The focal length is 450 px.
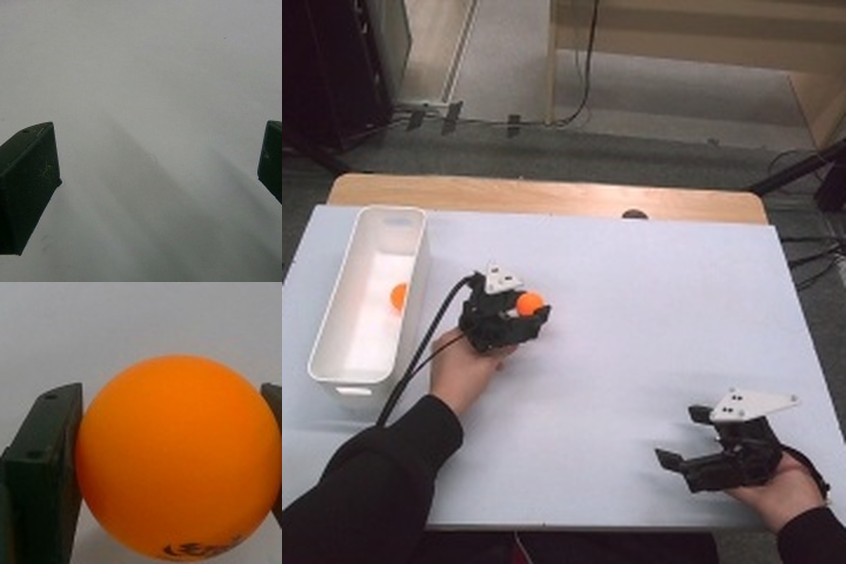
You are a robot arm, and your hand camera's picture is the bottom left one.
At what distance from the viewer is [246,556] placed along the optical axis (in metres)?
0.132

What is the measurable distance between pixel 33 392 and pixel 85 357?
2.5 cm

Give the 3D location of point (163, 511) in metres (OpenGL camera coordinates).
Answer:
(0.004, -0.016, -0.081)

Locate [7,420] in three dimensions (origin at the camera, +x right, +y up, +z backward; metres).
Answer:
(-0.045, 0.001, -0.148)

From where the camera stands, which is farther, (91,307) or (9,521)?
(91,307)

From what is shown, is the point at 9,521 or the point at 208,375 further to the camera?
the point at 208,375

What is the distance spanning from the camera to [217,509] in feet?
0.266

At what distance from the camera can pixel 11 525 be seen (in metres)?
0.066

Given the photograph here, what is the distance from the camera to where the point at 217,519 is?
0.268 ft

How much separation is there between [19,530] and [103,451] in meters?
0.021

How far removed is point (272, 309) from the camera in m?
0.197

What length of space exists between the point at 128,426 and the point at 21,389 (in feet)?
0.277

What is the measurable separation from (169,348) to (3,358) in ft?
0.209

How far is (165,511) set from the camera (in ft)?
0.265

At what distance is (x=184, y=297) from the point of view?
194 millimetres

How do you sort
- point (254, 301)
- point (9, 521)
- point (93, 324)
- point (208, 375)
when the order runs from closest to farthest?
point (9, 521), point (208, 375), point (93, 324), point (254, 301)

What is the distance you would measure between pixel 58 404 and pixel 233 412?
0.123 ft

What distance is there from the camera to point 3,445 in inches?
5.62

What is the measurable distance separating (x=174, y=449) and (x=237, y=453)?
0.012 m

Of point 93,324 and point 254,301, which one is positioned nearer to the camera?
point 93,324

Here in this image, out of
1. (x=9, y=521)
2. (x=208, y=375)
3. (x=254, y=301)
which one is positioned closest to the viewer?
(x=9, y=521)

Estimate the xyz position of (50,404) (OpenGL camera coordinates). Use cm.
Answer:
(-2.0, 0.4, -9.7)

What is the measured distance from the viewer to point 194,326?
0.185 m
